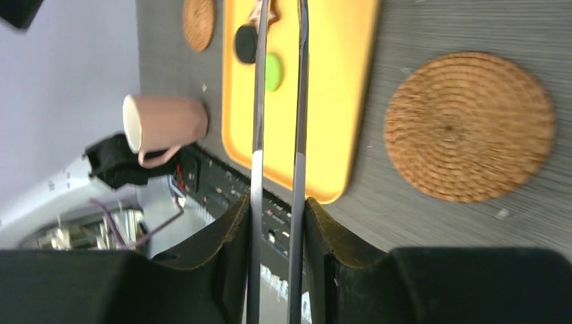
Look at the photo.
Projected onto the approach axis, the distance from the fingertips to the dark round cookie at (247, 35) comes to 25.9 cm.
The side of the gripper that the dark round cookie at (247, 35) is on is the left.
